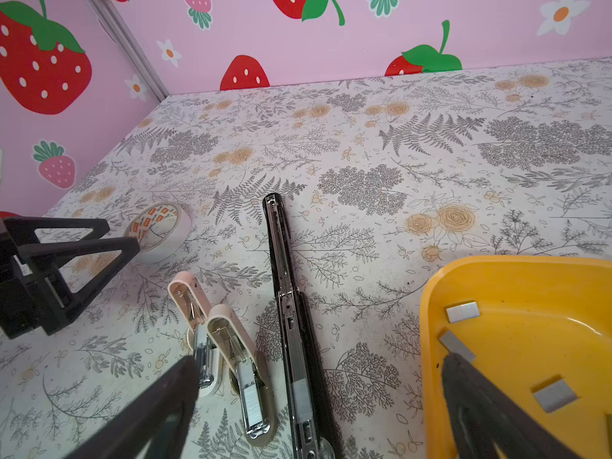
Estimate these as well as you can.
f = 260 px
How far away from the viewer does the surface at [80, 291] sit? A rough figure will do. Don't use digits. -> Twenty-four centimetres.
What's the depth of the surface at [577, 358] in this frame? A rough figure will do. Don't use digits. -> Nineteen centimetres.
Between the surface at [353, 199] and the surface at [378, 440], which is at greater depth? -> The surface at [353, 199].
